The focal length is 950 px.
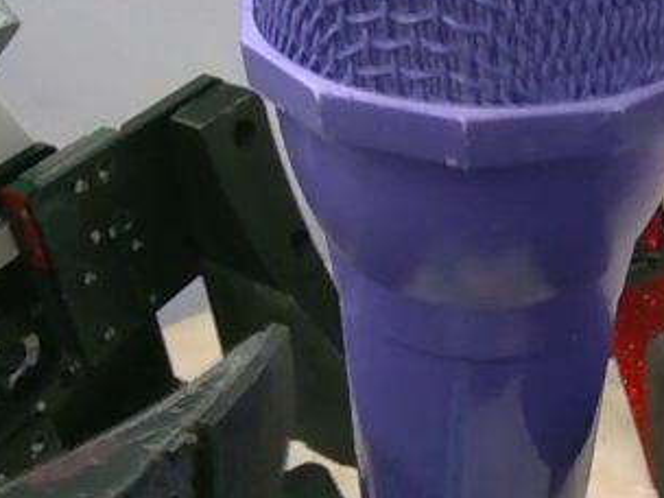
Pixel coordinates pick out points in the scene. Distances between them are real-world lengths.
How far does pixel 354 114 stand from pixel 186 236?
168mm

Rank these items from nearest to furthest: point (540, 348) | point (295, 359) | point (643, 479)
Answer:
point (540, 348)
point (295, 359)
point (643, 479)

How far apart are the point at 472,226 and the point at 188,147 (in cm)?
15.3

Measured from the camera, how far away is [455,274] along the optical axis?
0.09 metres

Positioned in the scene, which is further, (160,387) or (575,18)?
(160,387)

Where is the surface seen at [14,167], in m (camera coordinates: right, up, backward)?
(-0.066, 0.018, -0.215)

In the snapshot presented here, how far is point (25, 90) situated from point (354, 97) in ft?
2.25

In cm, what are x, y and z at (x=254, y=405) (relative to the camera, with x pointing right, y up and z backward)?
(-0.9, -1.9, -12.2)

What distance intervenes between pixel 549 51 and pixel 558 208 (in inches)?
0.60

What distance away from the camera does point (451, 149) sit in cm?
7.9

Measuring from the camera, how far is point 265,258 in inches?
9.18

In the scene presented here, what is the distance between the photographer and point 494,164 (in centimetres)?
8.0

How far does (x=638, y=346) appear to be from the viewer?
42.9 cm

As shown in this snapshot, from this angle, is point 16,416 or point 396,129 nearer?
point 396,129

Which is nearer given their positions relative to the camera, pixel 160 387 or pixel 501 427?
pixel 501 427

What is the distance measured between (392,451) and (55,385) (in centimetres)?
13.2

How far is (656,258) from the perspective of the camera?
0.37 m

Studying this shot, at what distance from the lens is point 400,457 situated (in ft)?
0.38

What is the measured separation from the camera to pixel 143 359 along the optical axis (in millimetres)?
251

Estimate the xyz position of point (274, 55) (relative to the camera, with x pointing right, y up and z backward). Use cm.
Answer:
(-0.5, 1.7, -8.6)

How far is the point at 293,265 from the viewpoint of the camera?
23.8 cm

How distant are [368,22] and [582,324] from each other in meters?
0.04

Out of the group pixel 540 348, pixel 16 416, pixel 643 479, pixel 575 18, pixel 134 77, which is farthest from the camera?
pixel 134 77
